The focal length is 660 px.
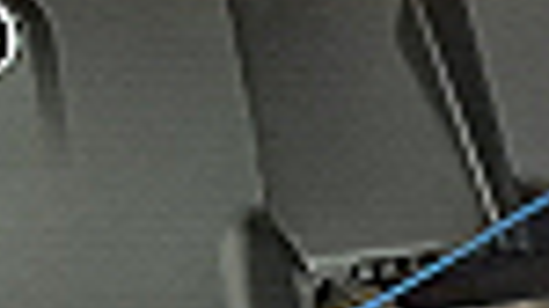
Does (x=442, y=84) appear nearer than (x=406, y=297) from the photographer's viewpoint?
No

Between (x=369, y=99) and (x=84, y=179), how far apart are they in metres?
0.228

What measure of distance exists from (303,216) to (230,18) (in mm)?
146

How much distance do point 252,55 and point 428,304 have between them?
229mm

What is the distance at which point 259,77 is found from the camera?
1.639 ft

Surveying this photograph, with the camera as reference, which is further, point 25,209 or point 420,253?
point 420,253

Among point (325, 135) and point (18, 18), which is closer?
point (18, 18)

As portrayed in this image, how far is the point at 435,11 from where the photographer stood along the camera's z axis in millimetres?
557

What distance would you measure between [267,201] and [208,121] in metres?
0.065

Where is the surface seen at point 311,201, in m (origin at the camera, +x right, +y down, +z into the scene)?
(0.025, 0.034, 0.479)

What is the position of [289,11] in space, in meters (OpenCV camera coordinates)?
(0.009, -0.107, 0.519)

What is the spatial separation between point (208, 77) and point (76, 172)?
10.9cm

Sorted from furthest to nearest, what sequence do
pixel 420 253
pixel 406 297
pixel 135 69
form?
pixel 420 253 > pixel 135 69 > pixel 406 297

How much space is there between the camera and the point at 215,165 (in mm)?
429

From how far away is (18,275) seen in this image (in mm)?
372

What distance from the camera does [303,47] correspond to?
0.515 meters

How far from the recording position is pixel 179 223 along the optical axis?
0.408m

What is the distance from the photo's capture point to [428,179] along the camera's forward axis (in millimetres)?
511

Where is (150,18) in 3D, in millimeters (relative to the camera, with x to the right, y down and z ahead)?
(-84, -90, 447)

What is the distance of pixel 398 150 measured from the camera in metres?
0.511

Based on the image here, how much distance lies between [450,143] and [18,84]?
1.044 ft

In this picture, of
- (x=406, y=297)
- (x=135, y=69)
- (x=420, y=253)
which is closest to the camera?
(x=406, y=297)

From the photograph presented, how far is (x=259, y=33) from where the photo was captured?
1.669ft
